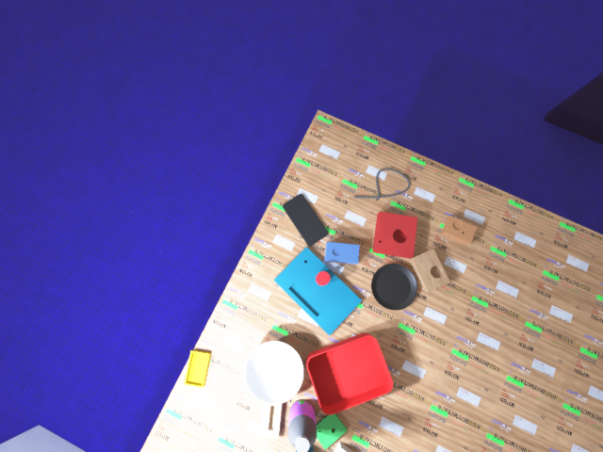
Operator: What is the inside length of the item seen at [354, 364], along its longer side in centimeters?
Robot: 19.1 centimeters
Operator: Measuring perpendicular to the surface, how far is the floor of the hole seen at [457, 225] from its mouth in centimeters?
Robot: 0.4 centimeters
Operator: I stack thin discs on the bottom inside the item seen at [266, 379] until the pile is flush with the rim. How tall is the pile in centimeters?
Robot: 6.9 centimeters
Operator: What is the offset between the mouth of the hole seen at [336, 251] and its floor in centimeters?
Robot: 0.5 centimeters
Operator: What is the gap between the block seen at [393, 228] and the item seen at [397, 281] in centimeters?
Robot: 2.3 centimeters
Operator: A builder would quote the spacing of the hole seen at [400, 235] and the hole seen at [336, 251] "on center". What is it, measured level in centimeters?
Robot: 18.9 centimeters
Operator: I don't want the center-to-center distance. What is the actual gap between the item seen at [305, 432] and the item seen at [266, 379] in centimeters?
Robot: 2.8 centimeters
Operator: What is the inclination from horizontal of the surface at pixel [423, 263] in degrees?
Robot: 0 deg
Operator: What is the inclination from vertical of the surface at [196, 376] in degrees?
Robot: 90 deg
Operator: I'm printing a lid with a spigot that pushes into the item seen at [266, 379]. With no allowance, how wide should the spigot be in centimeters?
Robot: 14.6 centimeters
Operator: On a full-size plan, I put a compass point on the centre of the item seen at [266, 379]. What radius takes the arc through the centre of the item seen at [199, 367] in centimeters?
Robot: 21.2 centimeters
